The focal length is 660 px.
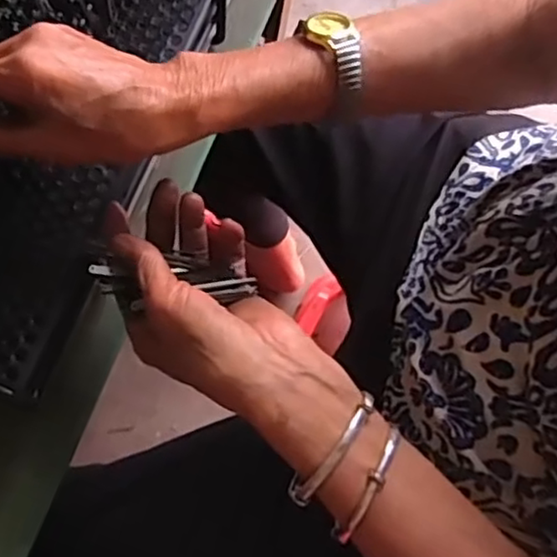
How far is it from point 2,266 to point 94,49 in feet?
0.490

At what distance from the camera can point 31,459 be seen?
42.3 cm

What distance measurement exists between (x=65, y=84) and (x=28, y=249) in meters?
0.130

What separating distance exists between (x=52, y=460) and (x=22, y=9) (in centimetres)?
30.5

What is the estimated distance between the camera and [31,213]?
1.312 feet

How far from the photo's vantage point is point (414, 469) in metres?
0.327

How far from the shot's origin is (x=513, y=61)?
39.5 cm

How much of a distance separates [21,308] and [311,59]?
224mm

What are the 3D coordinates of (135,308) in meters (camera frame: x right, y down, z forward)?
(-0.080, 0.016, 0.355)

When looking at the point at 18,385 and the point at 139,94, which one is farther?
the point at 18,385

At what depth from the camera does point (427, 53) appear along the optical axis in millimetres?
382

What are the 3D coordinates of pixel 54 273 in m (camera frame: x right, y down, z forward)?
(-0.141, -0.004, 0.396)

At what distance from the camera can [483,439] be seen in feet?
1.355

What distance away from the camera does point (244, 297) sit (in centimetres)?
36.8

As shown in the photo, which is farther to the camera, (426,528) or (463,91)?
(463,91)

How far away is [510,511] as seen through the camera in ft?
1.302

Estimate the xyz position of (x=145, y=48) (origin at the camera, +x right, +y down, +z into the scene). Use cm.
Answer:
(-9.4, -16.2, 43.9)

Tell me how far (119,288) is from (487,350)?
0.215 metres

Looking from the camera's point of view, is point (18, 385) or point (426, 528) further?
point (18, 385)

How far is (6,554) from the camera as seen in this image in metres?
0.412

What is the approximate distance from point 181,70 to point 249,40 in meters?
0.205
